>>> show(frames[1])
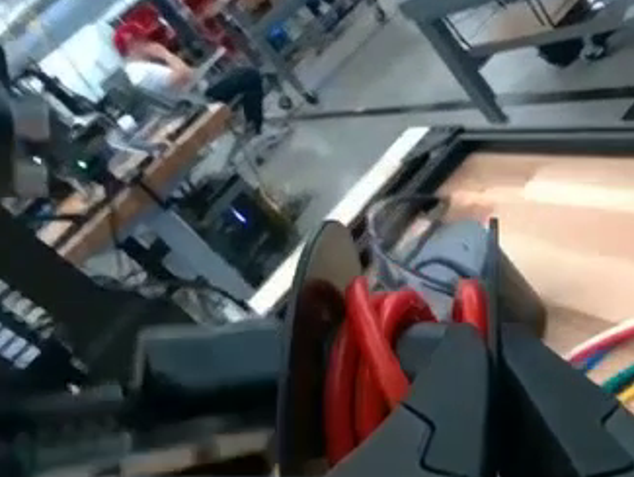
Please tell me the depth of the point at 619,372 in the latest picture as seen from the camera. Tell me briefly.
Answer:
Roughly 33.0 cm.
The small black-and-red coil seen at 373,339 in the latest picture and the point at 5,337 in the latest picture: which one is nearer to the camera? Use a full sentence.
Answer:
It looks like the small black-and-red coil seen at 373,339 in the latest picture is nearer.
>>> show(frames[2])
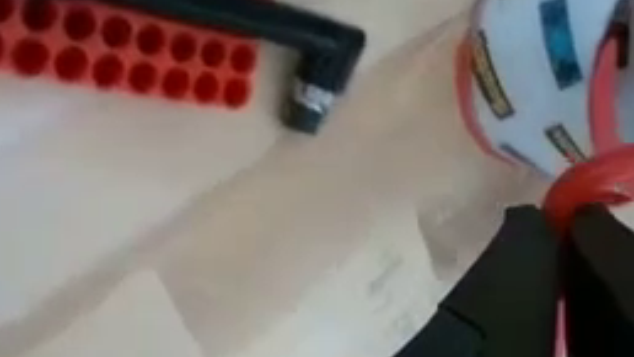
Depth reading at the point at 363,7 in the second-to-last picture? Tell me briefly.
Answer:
Estimated at 523.6 cm.
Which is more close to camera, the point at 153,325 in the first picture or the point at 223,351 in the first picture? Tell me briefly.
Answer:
The point at 223,351 in the first picture, I think.
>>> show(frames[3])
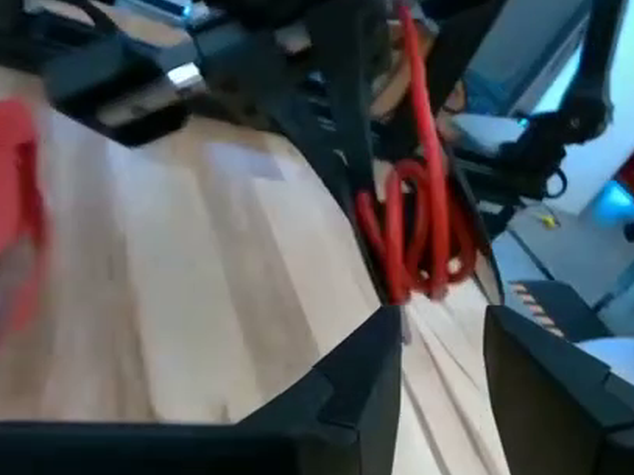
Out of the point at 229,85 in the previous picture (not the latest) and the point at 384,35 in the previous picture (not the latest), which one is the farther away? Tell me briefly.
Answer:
The point at 384,35 in the previous picture (not the latest).
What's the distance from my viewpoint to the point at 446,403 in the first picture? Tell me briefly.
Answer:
Somewhere near 7.4 cm.
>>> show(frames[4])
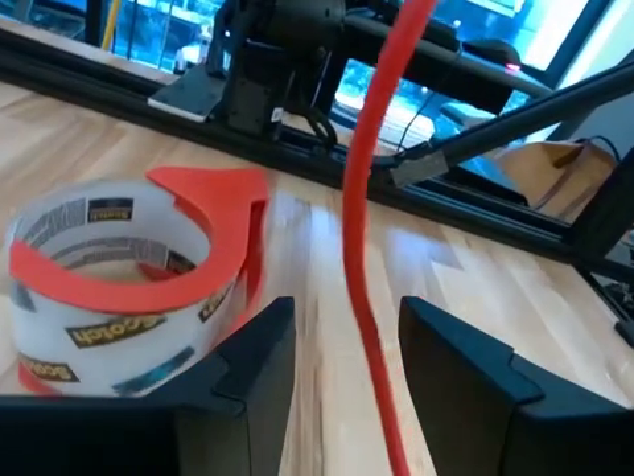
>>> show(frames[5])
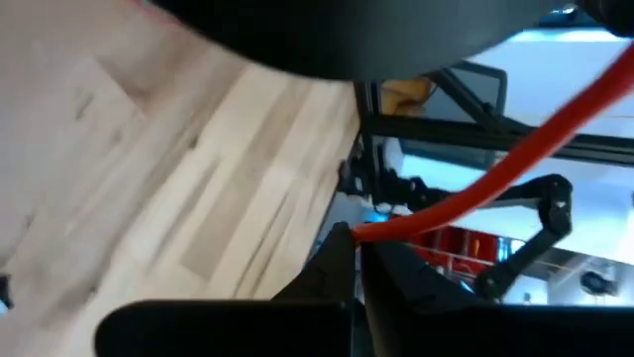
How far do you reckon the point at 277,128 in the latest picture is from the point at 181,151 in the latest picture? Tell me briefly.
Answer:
Close to 12.1 cm.
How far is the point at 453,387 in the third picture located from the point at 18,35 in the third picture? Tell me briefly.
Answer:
About 38.0 cm, straight-line.
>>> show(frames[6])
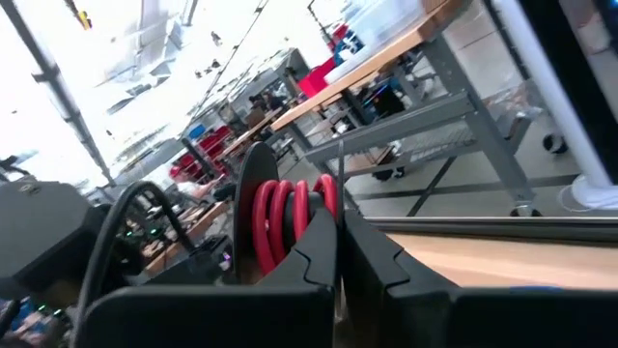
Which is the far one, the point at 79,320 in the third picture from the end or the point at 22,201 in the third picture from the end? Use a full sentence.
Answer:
That would be the point at 22,201 in the third picture from the end.
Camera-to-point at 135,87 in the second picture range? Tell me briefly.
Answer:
Approximately 17.9 cm.
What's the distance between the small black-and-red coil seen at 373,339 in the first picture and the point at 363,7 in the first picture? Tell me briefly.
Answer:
My estimate is 547.9 cm.
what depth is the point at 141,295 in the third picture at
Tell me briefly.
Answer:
Depth: 27.2 cm.
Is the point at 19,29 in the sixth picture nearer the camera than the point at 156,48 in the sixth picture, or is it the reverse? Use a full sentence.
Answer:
The nearer one is the point at 19,29 in the sixth picture.
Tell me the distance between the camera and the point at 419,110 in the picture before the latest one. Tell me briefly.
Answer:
It's roughly 127.6 cm from the lens.
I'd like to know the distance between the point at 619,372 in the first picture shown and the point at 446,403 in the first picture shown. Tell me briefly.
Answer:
Approximately 30.4 cm.
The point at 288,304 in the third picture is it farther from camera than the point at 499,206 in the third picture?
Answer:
No.
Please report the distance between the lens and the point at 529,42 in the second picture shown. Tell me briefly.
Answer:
Close to 24.4 cm.
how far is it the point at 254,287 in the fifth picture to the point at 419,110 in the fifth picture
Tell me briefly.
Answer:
Roughly 112.4 cm.
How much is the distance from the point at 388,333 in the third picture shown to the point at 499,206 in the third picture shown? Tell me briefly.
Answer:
Estimated: 60.9 cm.
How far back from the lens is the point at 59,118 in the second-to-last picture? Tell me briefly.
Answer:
Close to 14.2 cm.
